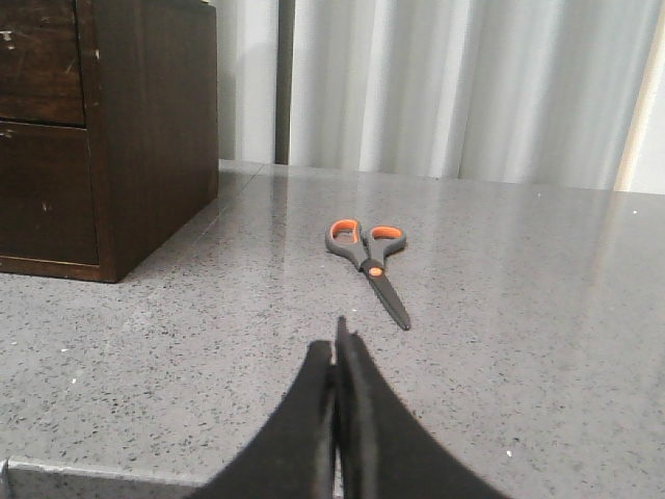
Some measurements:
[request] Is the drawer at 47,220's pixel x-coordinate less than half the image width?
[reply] yes
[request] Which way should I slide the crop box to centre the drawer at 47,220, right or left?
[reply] left
